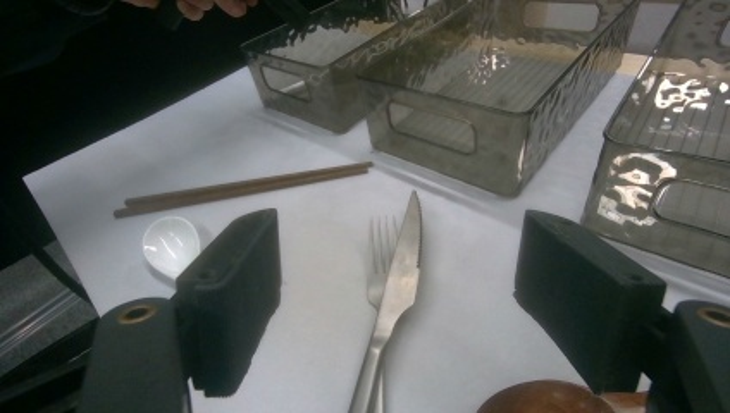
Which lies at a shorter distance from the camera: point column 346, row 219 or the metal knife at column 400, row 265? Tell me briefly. That would be the metal knife at column 400, row 265.
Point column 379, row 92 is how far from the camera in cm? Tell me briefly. The depth is 31.1 cm.
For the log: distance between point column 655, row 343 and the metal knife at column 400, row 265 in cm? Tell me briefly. Somewhere around 18.1 cm.
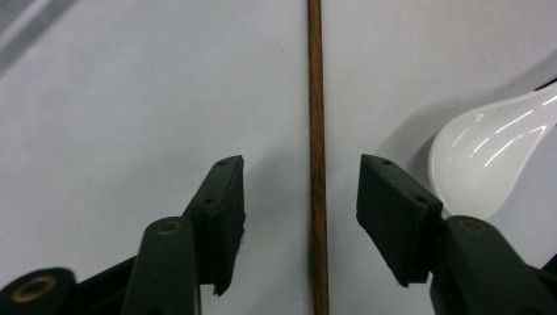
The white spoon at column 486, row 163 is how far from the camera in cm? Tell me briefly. The depth is 12.2 cm.
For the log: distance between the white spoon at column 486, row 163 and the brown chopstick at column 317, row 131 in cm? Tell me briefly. Somewhere around 7.4 cm.
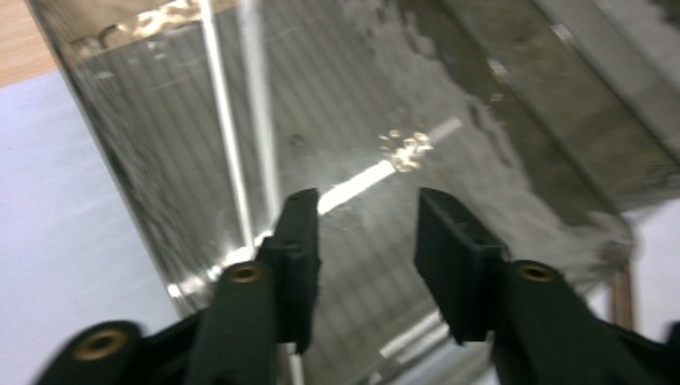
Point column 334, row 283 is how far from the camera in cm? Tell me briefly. The depth is 18.6 cm.
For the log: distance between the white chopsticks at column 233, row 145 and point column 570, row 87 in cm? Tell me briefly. Somewhere around 17.7 cm.
